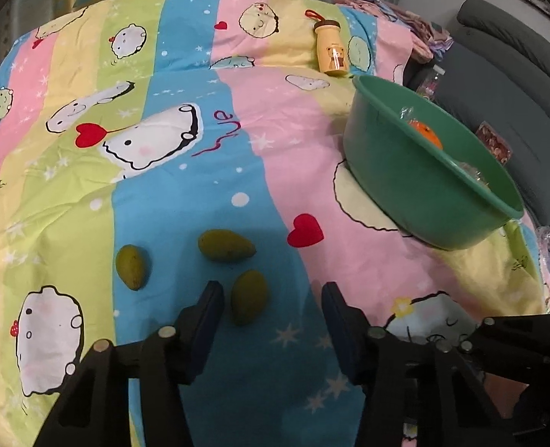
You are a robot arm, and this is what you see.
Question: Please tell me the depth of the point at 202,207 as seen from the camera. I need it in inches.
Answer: 6.3 inches from the camera.

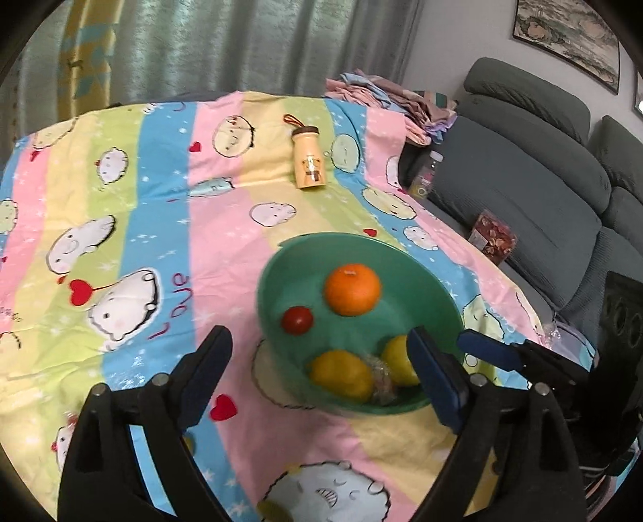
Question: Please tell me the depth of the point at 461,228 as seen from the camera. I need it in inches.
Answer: 25.4 inches from the camera.

